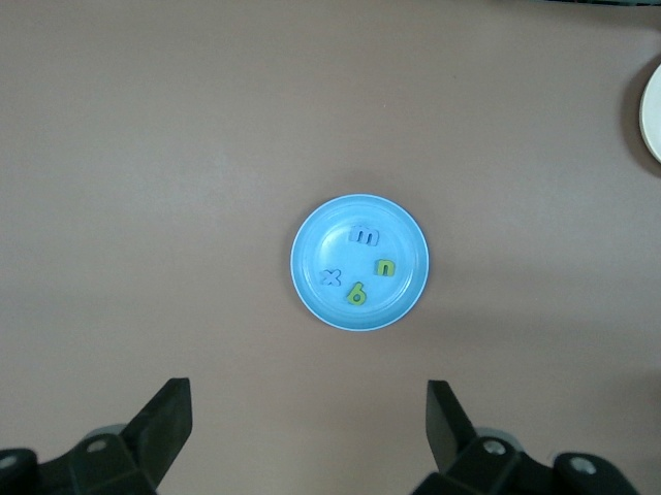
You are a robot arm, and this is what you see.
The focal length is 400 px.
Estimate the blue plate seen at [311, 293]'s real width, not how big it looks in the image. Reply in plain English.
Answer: It's about 0.201 m across.
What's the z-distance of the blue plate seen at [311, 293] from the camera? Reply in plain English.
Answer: It's roughly 0.597 m from the lens.
